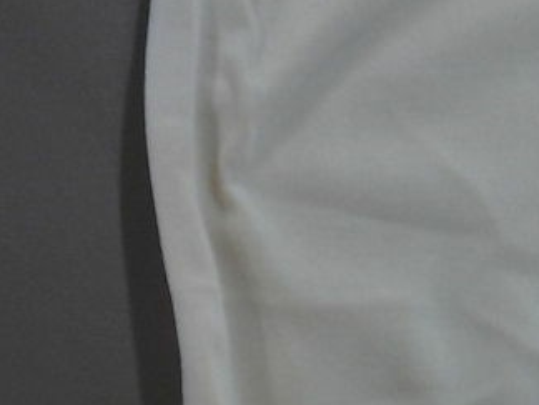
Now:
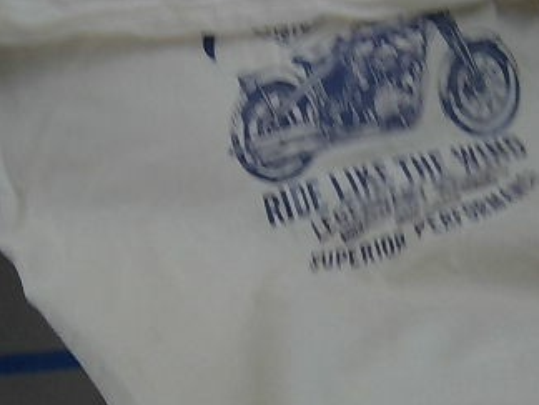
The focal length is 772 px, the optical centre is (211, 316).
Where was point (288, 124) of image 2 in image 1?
out of view
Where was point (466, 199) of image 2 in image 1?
out of view
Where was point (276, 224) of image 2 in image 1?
out of view
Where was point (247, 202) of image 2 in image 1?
out of view
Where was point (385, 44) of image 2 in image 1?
out of view
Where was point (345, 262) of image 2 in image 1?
out of view
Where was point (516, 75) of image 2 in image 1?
out of view
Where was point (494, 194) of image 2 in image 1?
out of view
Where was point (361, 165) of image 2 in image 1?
out of view
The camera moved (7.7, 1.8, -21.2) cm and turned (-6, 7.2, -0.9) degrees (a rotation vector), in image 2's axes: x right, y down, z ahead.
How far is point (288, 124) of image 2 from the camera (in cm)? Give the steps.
Match in image 1: out of view, so can't triangulate
Depth by eye: about 37.3 cm
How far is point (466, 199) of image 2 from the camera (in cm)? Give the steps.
Match in image 1: out of view, so can't triangulate
Depth by eye: about 39.1 cm
